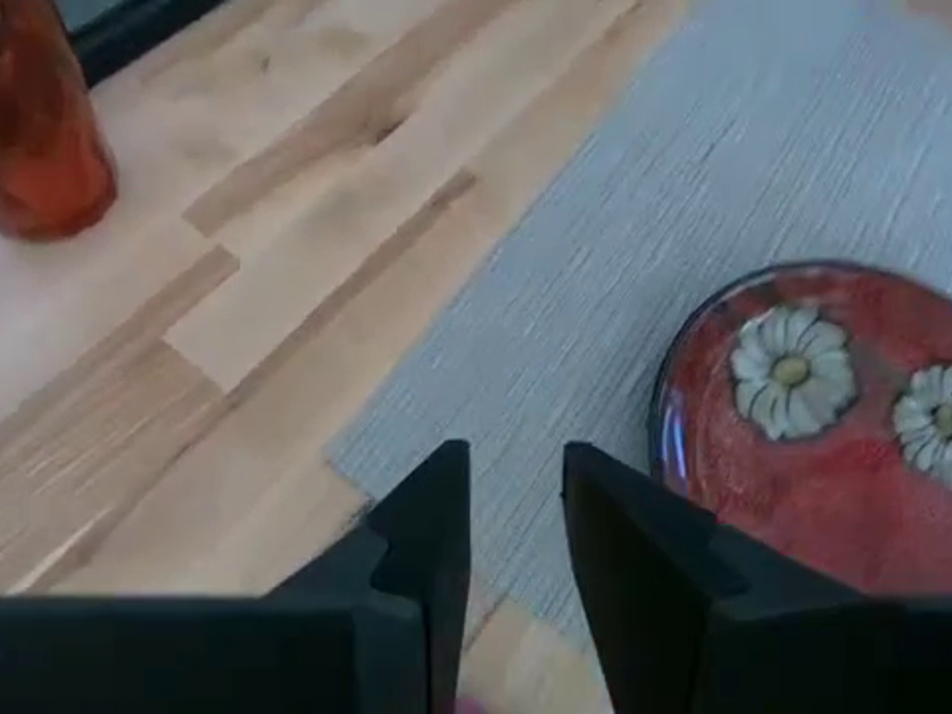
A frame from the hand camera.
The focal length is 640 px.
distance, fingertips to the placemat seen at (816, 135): 40 cm
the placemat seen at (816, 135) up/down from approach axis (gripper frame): up by 5 cm
